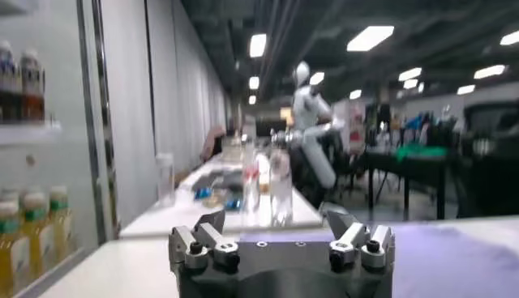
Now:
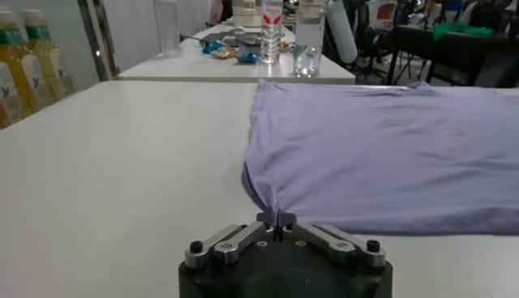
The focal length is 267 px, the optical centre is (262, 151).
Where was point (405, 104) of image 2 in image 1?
hidden
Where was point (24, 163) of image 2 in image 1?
out of view
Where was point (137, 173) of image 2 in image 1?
out of view
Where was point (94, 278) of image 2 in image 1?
out of view
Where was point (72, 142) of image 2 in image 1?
out of view
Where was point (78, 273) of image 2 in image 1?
out of view
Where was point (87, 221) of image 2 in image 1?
out of view
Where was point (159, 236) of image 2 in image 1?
out of view
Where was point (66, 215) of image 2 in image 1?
out of view
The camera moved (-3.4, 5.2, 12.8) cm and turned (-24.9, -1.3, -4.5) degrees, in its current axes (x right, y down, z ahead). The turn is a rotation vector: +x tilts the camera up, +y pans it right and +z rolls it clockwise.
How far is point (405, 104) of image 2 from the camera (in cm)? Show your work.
In image 1: hidden, so can't triangulate
Estimated depth: about 48.1 cm
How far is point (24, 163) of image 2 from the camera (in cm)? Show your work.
In image 1: out of view, so can't triangulate
Estimated depth: about 30.9 cm
